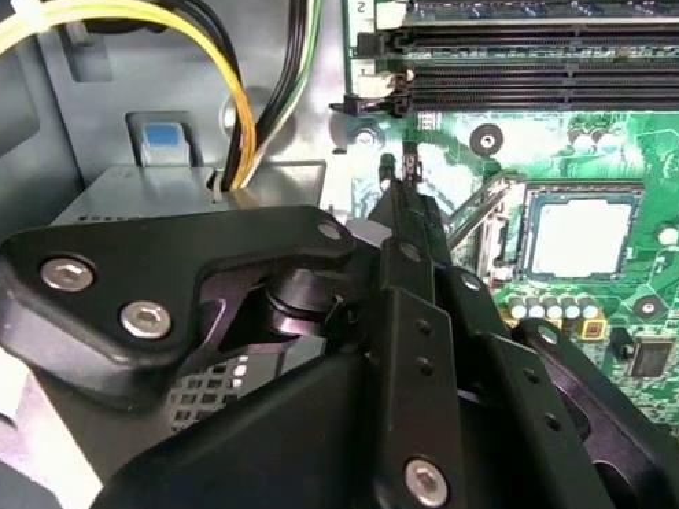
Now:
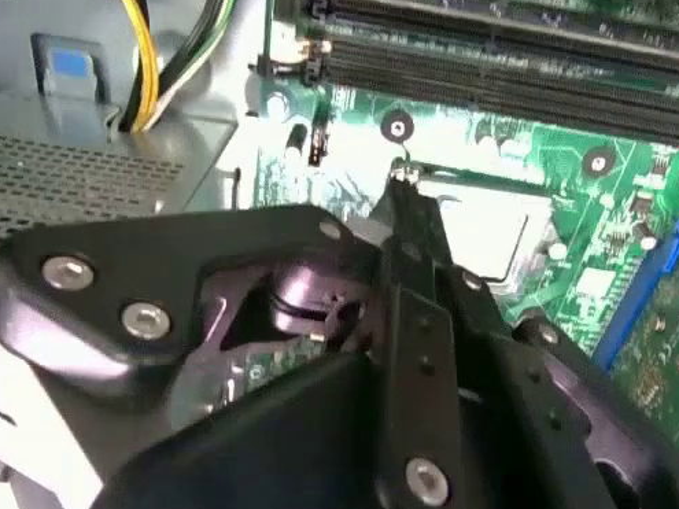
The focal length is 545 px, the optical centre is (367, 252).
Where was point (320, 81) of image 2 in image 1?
[408, 110]
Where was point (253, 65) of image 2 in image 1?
[335, 104]
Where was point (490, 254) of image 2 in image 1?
[598, 249]
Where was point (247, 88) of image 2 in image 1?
[332, 127]
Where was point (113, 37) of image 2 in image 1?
[201, 103]
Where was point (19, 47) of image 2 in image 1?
[116, 128]
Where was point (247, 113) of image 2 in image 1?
[334, 151]
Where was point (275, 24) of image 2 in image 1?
[354, 62]
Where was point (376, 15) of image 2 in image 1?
[454, 35]
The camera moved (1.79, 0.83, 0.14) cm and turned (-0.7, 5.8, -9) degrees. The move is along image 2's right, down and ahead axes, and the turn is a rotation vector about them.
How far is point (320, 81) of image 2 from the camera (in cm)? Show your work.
In image 1: (408, 110)
Lens distortion: small
Corrected for the turn = (408, 110) rotated by (0.7, -5.8, 9) degrees = (375, 107)
Disparity in x = 375 - 320 = 55 px
Pixels from centre = 375 - 367 = 8 px
Depth = (focal length * move right - pixels from centre * move ahead) / disparity = (545 * 1.79 - 8 * 0.14) / 55 = (975.55 - 1.12) / 55 = 974.43 / 55 = 17.7 cm
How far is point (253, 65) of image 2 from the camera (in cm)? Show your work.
In image 1: (335, 104)
Lens distortion: small
Corrected for the turn = (335, 104) rotated by (0.7, -5.8, 9) degrees = (304, 88)
Disparity in x = 304 - 253 = 51 px
Pixels from centre = 304 - 367 = -63 px
Depth = (focal length * move right - pixels from centre * move ahead) / disparity = (545 * 1.79 - (-63) * 0.14) / 51 = (975.55 - (-8.82)) / 51 = 984.37 / 51 = 19.3 cm
